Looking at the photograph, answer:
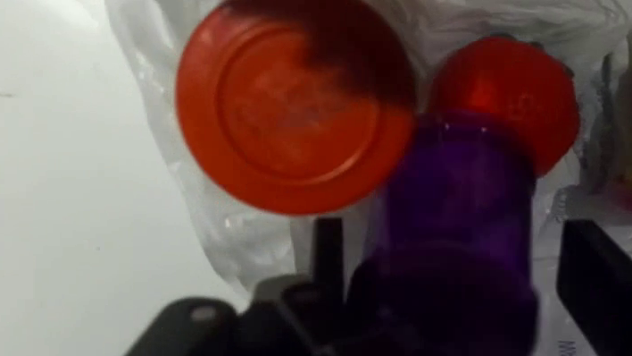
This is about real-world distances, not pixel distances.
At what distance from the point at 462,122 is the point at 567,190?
70 millimetres

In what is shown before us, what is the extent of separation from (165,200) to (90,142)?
0.034m

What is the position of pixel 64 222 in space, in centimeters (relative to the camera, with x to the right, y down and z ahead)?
(-9.5, 1.7, 25.3)

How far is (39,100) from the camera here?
0.236m

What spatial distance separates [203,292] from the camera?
260 millimetres

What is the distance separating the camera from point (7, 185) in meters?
0.249

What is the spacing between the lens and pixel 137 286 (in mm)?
261

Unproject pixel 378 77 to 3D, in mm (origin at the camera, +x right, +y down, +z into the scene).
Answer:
(11, -17, 112)

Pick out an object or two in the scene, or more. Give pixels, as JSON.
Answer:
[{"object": "purple cup", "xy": [462, 244]}]

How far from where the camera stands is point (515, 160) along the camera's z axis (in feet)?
0.569

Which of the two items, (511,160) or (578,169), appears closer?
(511,160)

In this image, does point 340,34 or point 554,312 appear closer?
point 340,34

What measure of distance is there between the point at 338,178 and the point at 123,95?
0.462 feet

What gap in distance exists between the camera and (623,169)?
211mm

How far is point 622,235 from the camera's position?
0.742 feet

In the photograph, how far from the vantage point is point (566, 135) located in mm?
186

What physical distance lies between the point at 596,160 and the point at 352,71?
14.0 cm

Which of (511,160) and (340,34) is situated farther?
(511,160)
